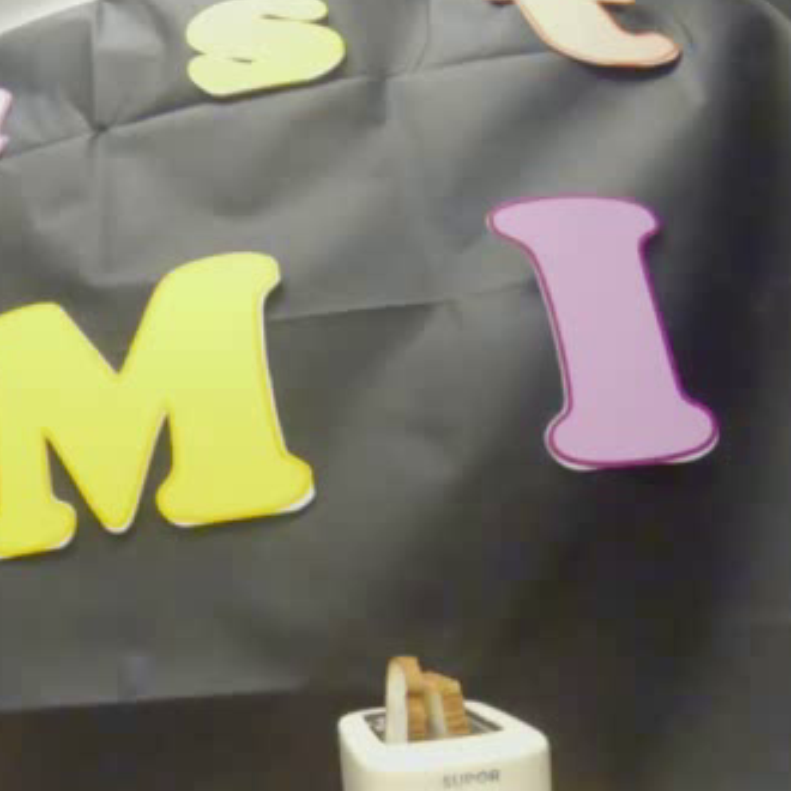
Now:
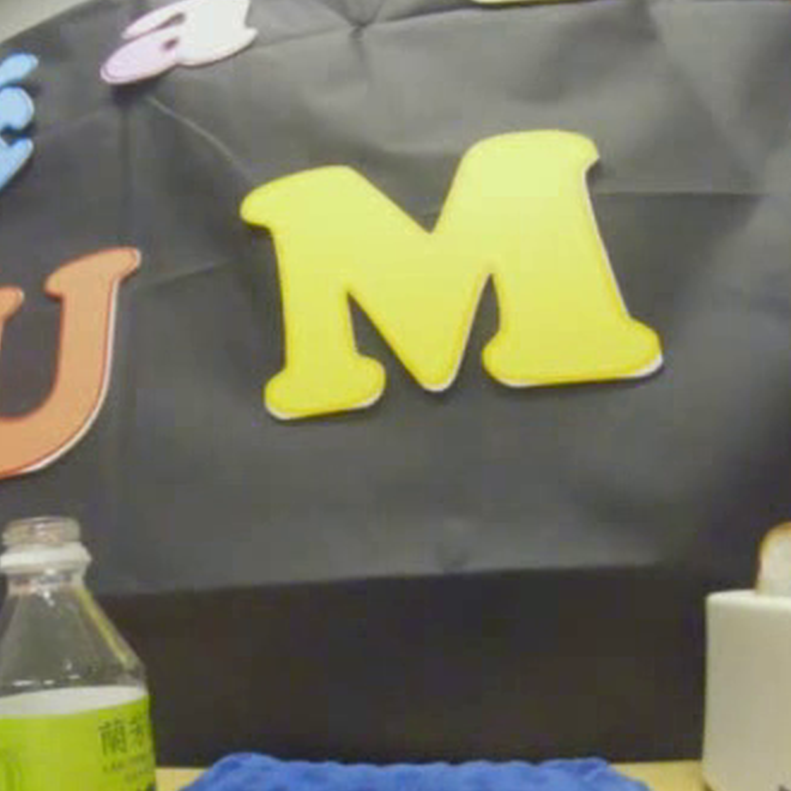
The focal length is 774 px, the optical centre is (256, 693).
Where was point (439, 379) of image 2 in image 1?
[120, 521]
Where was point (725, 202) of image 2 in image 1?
[400, 315]
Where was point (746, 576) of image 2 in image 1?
[379, 697]
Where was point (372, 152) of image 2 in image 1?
[79, 284]
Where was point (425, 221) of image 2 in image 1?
[115, 361]
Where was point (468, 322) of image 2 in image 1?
[146, 463]
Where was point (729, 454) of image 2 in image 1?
[372, 580]
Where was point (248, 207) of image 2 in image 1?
out of view
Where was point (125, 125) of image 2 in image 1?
out of view
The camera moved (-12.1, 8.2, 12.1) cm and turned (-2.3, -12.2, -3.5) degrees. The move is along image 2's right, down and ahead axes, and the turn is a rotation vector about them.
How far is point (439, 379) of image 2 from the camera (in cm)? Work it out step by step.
Same point in image 1: (120, 521)
Lens distortion: too large to triangulate
Estimated depth ≈ 58.8 cm
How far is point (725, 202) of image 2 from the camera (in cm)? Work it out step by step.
Same point in image 1: (400, 315)
Lens distortion: too large to triangulate
Estimated depth ≈ 43.7 cm
